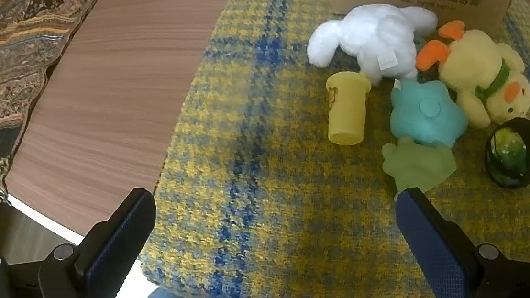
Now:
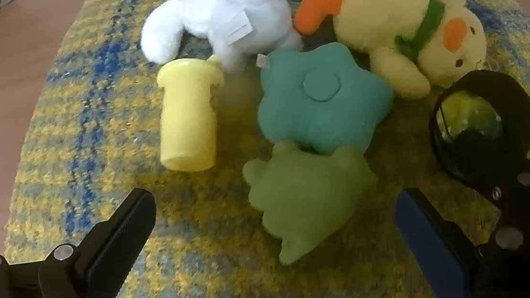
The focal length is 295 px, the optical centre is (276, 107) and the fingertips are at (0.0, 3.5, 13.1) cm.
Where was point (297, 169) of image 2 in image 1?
[419, 153]
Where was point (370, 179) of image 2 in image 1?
[453, 169]
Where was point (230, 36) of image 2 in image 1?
[382, 65]
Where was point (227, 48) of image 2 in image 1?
[377, 71]
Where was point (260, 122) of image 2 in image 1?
[390, 122]
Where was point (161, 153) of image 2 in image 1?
[329, 130]
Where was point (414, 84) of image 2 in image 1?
[481, 118]
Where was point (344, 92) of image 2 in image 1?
[442, 115]
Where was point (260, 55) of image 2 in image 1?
[396, 80]
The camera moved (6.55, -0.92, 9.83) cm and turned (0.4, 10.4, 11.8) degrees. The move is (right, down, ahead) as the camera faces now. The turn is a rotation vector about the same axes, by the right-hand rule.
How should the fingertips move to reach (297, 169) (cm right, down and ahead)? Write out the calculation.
Match in image 1: (419, 153)
Lens distortion: too large to triangulate
Depth ≈ 12.3 cm
Right of the camera = (x - centre x) * depth / focal length = (297 - 276) * 12.3 / 295 = 0.9 cm
Down from the camera = (y - centre y) * depth / focal length = (169 - 107) * 12.3 / 295 = 2.6 cm
Offset = (right, down, depth) - fingertips = (0.9, 2.6, 12.3) - (0.0, 3.5, 13.1) = (0.9, -0.9, -0.8) cm
If I closed now, would that point be between the fingertips? maybe
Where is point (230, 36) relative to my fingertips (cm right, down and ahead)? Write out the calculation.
Match in image 1: (382, 65)
Lens distortion: too large to triangulate
Depth ≈ 16.3 cm
Right of the camera = (x - centre x) * depth / focal length = (230 - 276) * 16.3 / 295 = -2.5 cm
Down from the camera = (y - centre y) * depth / focal length = (36 - 107) * 16.3 / 295 = -3.9 cm
Offset = (right, down, depth) - fingertips = (-2.5, -3.9, 16.3) - (0.0, 3.5, 13.1) = (-2.5, -7.4, 3.2) cm
If I closed now, would that point be between the fingertips? no
